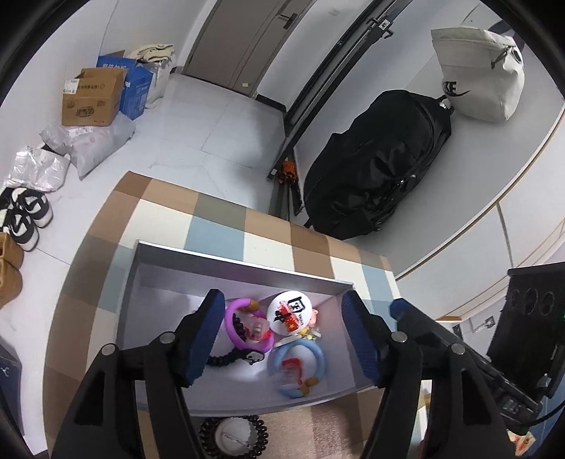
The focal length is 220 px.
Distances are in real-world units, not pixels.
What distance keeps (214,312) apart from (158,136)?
114.8 cm

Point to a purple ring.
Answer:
(244,332)

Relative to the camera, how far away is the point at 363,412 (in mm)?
171

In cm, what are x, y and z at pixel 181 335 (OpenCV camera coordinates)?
(-3.9, 3.7, 7.2)

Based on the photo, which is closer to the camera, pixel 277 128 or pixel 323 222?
pixel 323 222

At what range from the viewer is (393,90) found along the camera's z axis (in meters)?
0.401

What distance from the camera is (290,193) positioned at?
3.563 ft

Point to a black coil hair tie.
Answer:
(226, 359)

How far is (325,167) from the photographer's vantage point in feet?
1.831

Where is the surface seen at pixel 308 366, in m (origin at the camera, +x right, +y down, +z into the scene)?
(0.025, 0.118, 0.179)

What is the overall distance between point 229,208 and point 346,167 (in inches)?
12.95

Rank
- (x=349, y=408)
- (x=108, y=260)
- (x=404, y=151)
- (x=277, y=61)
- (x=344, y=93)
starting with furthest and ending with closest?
(x=277, y=61), (x=344, y=93), (x=404, y=151), (x=349, y=408), (x=108, y=260)

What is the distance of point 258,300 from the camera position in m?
0.187

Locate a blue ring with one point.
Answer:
(300, 363)

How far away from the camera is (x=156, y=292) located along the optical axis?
0.154 metres

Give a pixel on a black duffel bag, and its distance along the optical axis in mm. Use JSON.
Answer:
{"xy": [381, 169], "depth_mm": 407}

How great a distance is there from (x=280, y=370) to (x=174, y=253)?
0.412 feet

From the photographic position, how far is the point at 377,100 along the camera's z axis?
443 mm

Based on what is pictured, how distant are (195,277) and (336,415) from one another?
0.615 feet

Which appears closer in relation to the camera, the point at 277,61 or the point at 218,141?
the point at 218,141

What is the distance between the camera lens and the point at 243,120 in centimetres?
145.1

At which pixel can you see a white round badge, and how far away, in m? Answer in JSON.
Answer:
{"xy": [292, 312], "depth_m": 0.183}

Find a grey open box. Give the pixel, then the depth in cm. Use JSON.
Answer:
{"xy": [159, 275], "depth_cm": 14.2}
